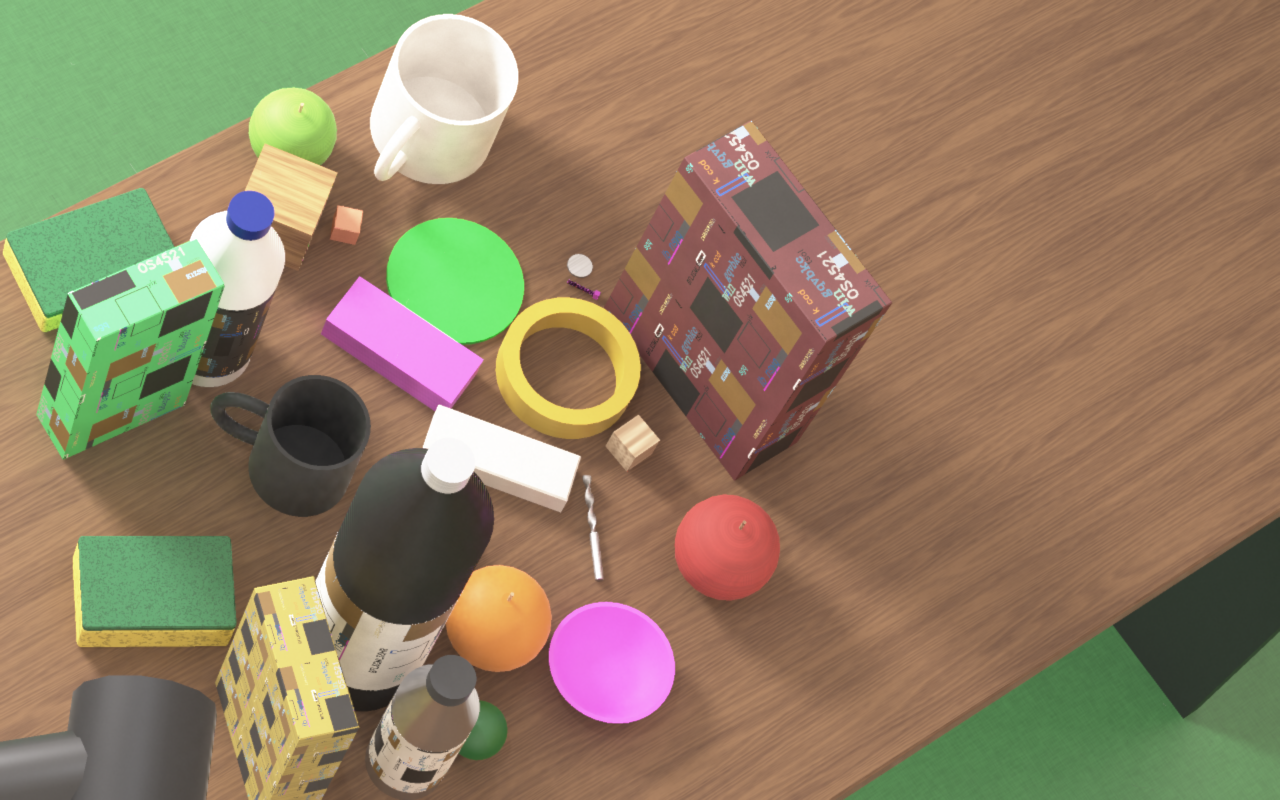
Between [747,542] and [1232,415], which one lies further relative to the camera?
[1232,415]

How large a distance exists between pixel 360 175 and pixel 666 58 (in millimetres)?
263

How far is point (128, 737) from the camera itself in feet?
6.721

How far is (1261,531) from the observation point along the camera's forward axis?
347.2cm

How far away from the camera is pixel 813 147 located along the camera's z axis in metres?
2.817

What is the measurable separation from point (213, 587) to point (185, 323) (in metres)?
0.180

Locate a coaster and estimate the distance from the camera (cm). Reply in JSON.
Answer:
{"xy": [456, 278], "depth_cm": 268.9}

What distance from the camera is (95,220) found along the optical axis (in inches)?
102.70

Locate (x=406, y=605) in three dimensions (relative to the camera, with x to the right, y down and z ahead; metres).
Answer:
(-0.146, 0.129, 2.369)

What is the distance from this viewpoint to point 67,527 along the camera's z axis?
8.322 feet

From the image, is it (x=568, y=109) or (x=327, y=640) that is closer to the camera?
(x=327, y=640)

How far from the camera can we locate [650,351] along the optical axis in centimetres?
268.7

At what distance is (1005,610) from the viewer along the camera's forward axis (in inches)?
105.87

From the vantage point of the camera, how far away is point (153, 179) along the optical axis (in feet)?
8.748

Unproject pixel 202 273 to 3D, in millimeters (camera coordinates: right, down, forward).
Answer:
(-282, -81, 2436)

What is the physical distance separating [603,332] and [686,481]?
4.79 inches

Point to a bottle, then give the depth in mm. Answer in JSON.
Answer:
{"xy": [402, 564], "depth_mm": 2324}

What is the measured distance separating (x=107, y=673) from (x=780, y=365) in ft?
1.617
